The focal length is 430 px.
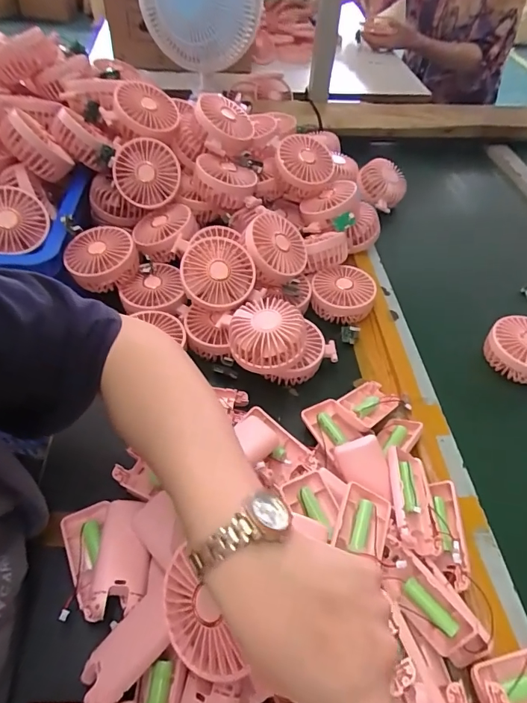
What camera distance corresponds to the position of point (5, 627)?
0.312 meters

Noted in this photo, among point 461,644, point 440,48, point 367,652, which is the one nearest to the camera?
point 367,652

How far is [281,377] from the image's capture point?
508mm

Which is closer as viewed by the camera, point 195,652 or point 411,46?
point 195,652

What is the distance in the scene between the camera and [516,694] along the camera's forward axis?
12.97 inches

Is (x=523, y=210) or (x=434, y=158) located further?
(x=434, y=158)

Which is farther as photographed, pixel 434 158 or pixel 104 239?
pixel 434 158

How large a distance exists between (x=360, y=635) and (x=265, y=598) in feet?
0.175

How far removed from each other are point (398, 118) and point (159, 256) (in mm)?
662

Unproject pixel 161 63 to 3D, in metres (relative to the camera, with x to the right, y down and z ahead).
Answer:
(-0.227, -0.643, 0.953)

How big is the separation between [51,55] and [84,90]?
154 millimetres

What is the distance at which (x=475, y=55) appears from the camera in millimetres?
1167

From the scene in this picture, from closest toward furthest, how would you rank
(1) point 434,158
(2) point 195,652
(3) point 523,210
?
1. (2) point 195,652
2. (3) point 523,210
3. (1) point 434,158

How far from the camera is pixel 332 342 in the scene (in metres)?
0.543

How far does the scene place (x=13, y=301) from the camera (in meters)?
0.284

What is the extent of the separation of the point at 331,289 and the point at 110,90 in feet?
1.338

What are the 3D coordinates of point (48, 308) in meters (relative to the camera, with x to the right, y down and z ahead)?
(-0.149, -0.030, 0.297)

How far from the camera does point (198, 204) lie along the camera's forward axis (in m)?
0.615

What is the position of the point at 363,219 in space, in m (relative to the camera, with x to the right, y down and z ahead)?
(0.156, -0.205, 0.664)

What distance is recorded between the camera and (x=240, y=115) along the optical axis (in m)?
0.617

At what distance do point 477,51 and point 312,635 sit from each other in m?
1.447

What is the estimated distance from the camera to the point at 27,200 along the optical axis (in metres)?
0.524

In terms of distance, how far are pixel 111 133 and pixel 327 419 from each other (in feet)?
1.590
